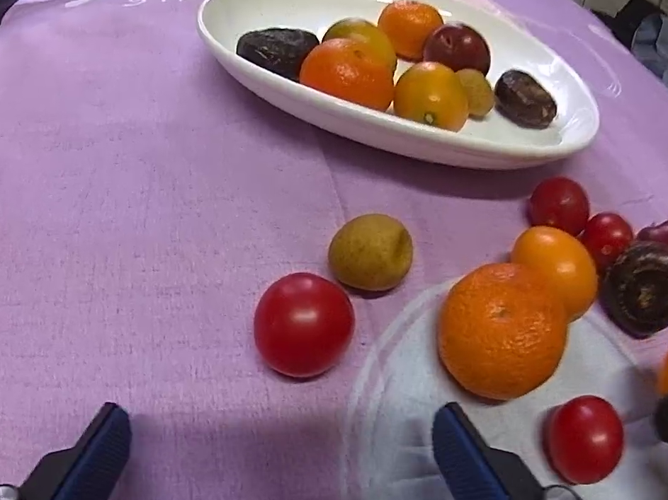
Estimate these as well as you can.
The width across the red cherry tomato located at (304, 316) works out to 2.9 cm.
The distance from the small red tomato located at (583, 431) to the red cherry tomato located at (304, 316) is 9.7 cm.
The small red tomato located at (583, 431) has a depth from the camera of 10.9 cm.
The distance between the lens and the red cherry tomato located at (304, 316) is 12.1 cm.
